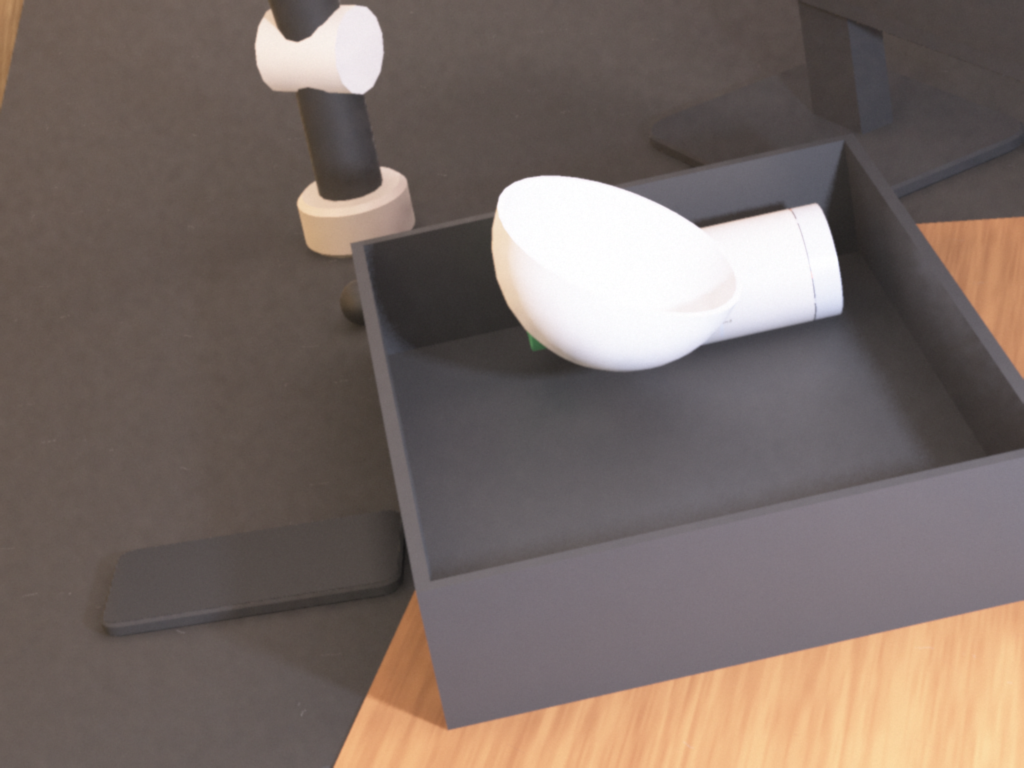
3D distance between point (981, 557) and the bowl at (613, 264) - 0.33 m
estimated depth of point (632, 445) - 1.40 m
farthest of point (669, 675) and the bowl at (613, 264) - The bowl at (613, 264)
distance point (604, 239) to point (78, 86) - 0.77 m
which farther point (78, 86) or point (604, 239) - Point (78, 86)
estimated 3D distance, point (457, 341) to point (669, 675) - 0.39 m
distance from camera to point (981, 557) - 1.20 m
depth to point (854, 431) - 1.37 m
